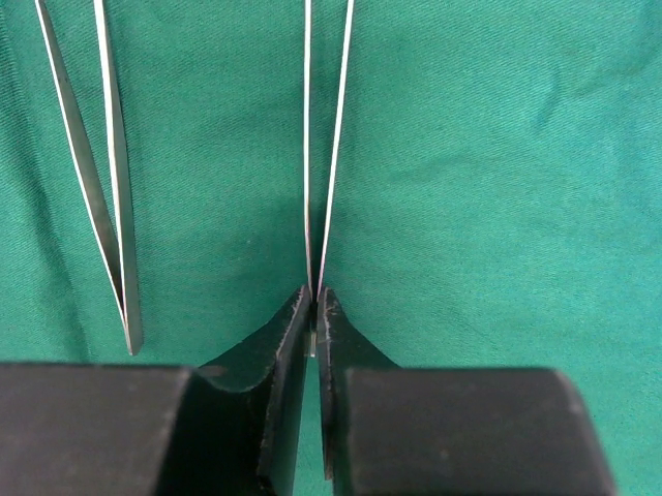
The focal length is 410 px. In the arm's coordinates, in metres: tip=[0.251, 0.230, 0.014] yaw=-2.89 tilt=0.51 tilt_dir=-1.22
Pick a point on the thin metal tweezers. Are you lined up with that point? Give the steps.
Thin metal tweezers: pixel (118, 248)
Going straight down, the gripper lands at: (314, 298)
Gap right in the picture: about -0.069 m
Gap up in the picture: about 0.019 m
Picture right, in the arm's axes = (cos(yaw), sin(yaw)) = (cos(-2.89), sin(-2.89)) = (-0.969, -0.249)
Picture up, in the arm's axes = (-sin(yaw), cos(yaw)) = (0.249, -0.969)
Move = gap right * picture right + gap up * picture up = -0.069 * (-0.969, -0.249) + 0.019 * (0.249, -0.969) = (0.072, -0.001) m
Goal = tip + move = (0.251, 0.230) + (0.072, -0.001) = (0.323, 0.229) m
Distance to move = sqrt(0.072^2 + (-0.001)^2) = 0.072 m
Lined up (within 0.02 m)? 0.072 >= 0.02, so no
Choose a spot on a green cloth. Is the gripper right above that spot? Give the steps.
Green cloth: pixel (498, 227)
Going straight down, the gripper lands at: (314, 298)
Gap right in the picture: about 0.062 m
Gap up in the picture: about 0.028 m
Picture right, in the arm's axes = (cos(yaw), sin(yaw)) = (cos(-2.89), sin(-2.89)) = (-0.969, -0.249)
Picture up, in the arm's axes = (-sin(yaw), cos(yaw)) = (0.249, -0.969)
Move = gap right * picture right + gap up * picture up = 0.062 * (-0.969, -0.249) + 0.028 * (0.249, -0.969) = (-0.053, -0.043) m
Goal = tip + move = (0.251, 0.230) + (-0.053, -0.043) = (0.198, 0.187) m
Distance to move = sqrt((-0.053)^2 + (-0.043)^2) = 0.068 m
Lined up (within 0.02 m)? 0.068 >= 0.02, so no
